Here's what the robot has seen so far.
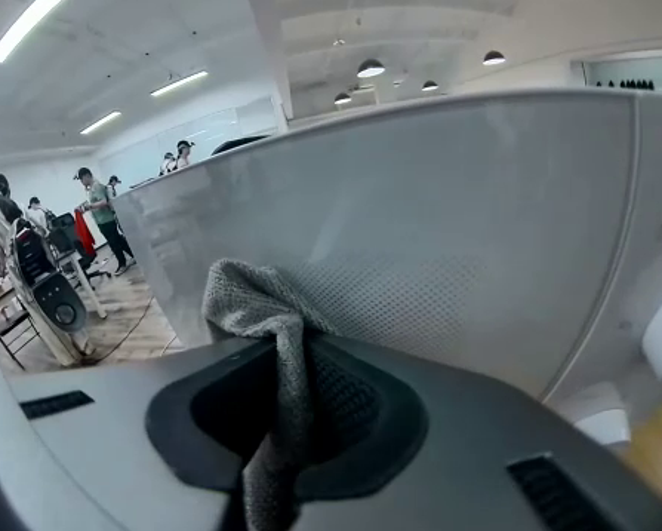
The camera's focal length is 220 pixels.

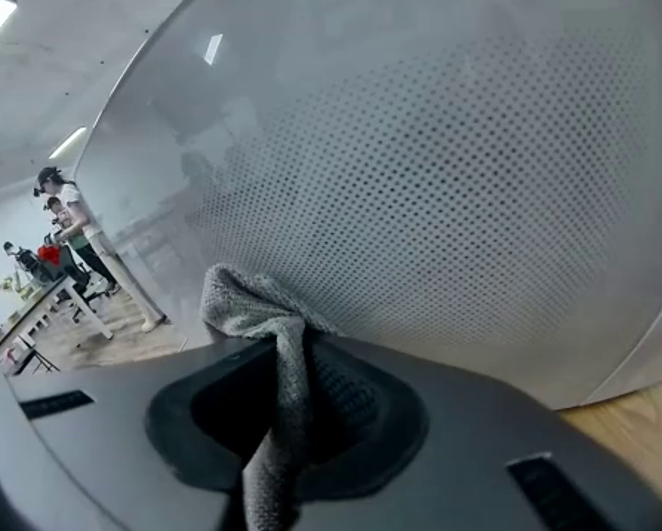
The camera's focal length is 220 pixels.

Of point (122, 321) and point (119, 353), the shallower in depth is point (119, 353).
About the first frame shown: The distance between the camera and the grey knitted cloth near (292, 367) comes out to 0.09 metres.
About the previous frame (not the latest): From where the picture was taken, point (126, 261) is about 3.06 metres away.
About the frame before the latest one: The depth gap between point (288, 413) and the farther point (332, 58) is 4.04 metres.
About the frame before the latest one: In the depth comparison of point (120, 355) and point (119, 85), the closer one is point (120, 355).
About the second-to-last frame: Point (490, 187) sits 0.09 metres from the camera.
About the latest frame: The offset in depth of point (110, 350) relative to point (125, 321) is -0.35 metres.
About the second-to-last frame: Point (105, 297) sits 1.99 metres from the camera.
